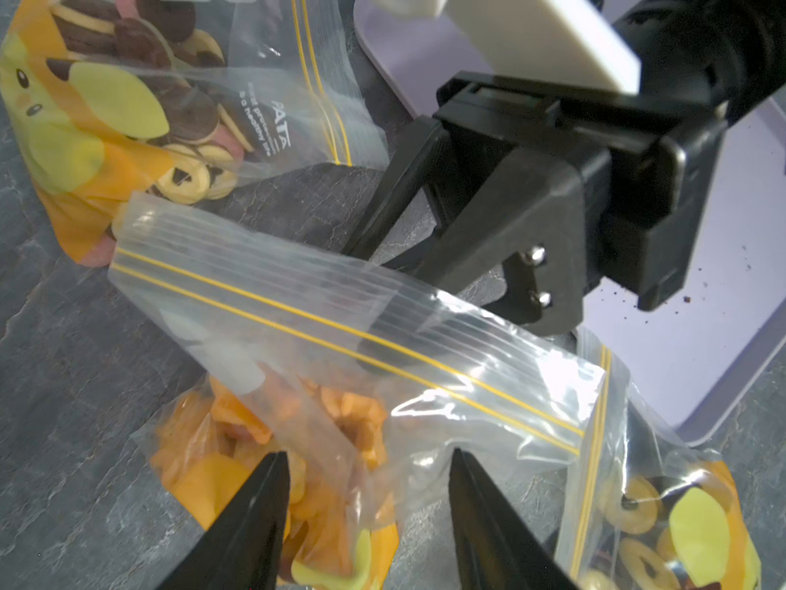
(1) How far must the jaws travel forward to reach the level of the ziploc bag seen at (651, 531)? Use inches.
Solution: roughly 1.4 in
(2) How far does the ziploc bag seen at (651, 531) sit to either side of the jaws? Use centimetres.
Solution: 14.8 cm to the right
